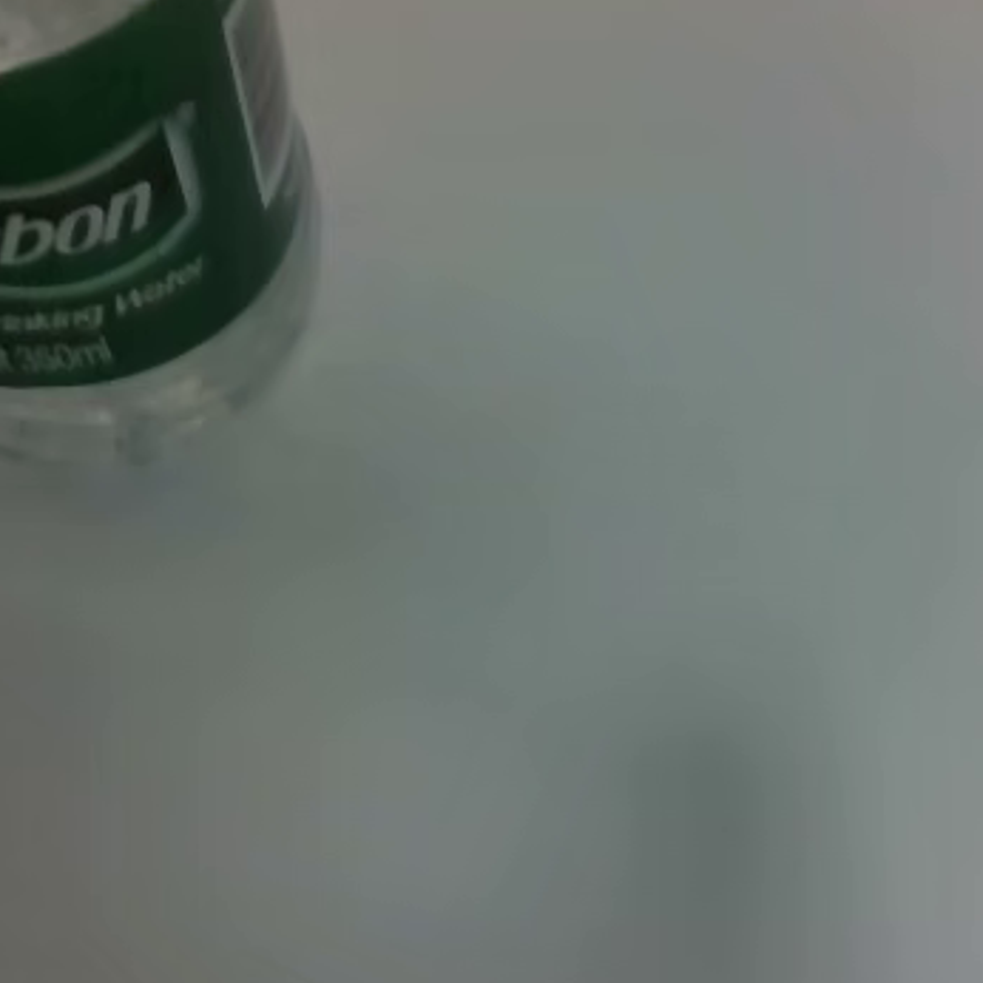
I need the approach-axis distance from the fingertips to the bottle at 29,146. 2.3 inches
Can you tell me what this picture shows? A clear plastic water bottle with a green label is partly visible in the upper left, on an otherwise empty pale grey surface with soft shadows.
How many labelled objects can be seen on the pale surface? One
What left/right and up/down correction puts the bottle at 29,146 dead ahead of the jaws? left by 2.1 inches / up by 1.7 inches
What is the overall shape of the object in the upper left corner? Roughly cylindrical
